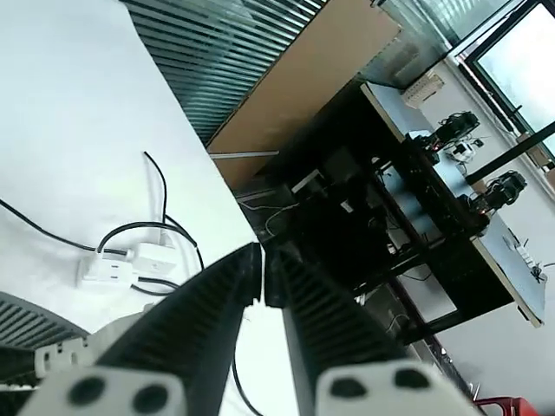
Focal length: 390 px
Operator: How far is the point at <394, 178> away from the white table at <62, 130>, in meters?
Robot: 1.136 meters
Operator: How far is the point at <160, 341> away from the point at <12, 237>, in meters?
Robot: 0.356 meters
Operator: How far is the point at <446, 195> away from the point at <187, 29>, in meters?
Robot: 0.840 meters
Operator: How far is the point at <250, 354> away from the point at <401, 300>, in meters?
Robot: 1.858 meters
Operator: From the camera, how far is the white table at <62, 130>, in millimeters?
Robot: 467 millimeters
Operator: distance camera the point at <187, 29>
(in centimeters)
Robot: 86.2 centimeters
